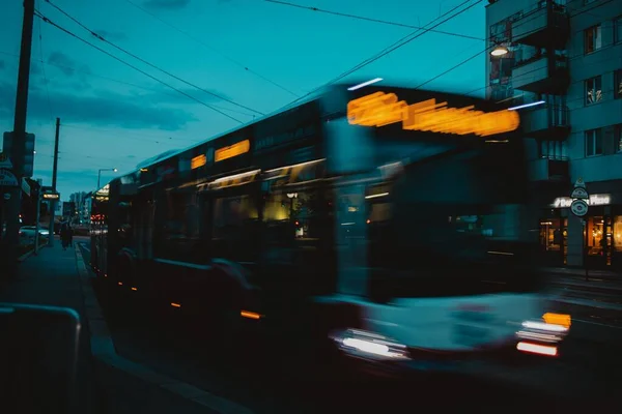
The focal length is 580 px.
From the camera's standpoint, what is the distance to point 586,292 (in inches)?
669

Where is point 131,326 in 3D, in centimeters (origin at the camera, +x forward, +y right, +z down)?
(1027, -317, 211)

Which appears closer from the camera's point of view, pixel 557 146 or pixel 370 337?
pixel 370 337

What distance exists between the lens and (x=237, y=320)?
25.1 ft

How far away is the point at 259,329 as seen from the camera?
7.13 meters

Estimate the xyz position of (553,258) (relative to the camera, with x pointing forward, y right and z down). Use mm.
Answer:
(30047, 12488, 2647)

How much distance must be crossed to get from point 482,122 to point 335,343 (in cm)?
281

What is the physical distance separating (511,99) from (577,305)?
8735mm

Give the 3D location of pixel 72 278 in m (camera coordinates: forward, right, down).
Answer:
(16.66, -6.83, 2.06)

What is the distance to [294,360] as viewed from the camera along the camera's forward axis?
7.54 metres

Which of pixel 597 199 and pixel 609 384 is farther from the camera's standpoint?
pixel 597 199

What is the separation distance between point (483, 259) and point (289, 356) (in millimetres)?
2914

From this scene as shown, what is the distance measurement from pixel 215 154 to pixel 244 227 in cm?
168

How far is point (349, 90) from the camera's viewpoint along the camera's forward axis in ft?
18.8

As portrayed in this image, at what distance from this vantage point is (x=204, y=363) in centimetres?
752

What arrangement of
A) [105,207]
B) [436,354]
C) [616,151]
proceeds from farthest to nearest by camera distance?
[616,151], [105,207], [436,354]

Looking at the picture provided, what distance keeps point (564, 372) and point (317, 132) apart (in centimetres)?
441

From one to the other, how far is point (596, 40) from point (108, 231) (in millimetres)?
24006

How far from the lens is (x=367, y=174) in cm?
543

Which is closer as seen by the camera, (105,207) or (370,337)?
(370,337)

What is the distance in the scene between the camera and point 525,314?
5.90 metres

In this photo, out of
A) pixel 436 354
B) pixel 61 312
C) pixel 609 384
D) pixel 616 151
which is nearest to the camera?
pixel 61 312

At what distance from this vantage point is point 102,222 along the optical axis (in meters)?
16.7
